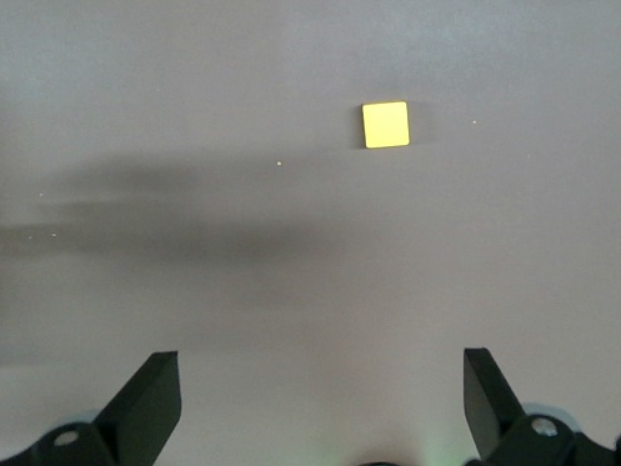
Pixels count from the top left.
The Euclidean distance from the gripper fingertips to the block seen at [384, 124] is 41.3 centimetres.
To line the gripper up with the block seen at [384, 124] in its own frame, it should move 4.9 centimetres right and 8.1 centimetres up.
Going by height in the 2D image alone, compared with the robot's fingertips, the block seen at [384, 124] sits higher.
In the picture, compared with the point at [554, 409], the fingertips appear higher.
